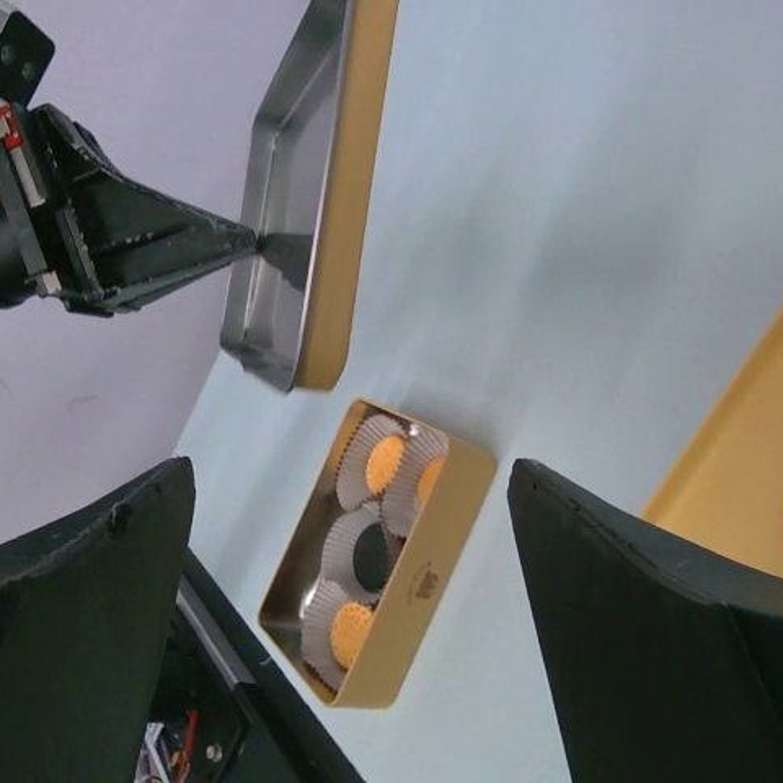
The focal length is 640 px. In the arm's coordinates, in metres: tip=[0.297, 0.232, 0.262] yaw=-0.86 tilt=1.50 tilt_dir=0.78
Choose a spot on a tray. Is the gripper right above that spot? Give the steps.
Tray: at (296, 212)
Where the gripper would land: (742, 631)
Gap right in the picture ≈ -0.059 m
Gap up in the picture ≈ 0.157 m
Picture right, in the arm's axes = (cos(yaw), sin(yaw)) = (cos(-0.86), sin(-0.86)) = (0.652, -0.758)
Picture up, in the arm's axes = (-sin(yaw), cos(yaw)) = (0.758, 0.652)
Move = gap right × picture right + gap up × picture up = -0.059 × (0.652, -0.758) + 0.157 × (0.758, 0.652) = (0.081, 0.147) m
Goal = tip + move = (0.297, 0.232) + (0.081, 0.147) = (0.378, 0.379) m
Length of the move = √(0.081² + 0.147²) = 0.168 m
Lined up (within 0.02 m)? 0.168 ≥ 0.02, so no
